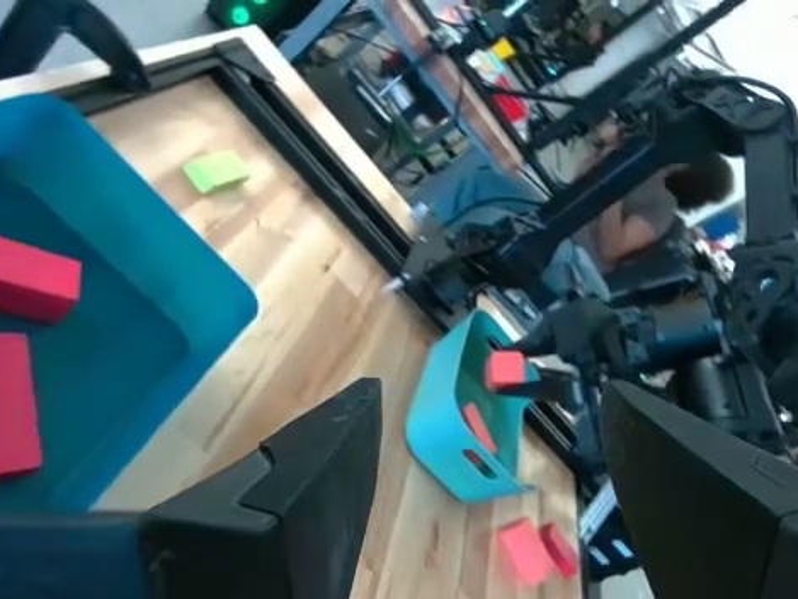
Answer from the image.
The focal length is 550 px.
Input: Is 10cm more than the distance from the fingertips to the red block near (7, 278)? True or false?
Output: false
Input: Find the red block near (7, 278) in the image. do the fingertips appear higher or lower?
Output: lower
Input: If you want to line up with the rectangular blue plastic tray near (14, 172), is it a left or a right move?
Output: left
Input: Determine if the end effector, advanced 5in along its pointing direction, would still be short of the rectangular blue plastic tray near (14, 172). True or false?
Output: true
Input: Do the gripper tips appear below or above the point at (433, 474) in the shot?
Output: above
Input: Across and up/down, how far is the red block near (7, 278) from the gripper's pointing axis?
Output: left by 24.8cm; down by 2.8cm
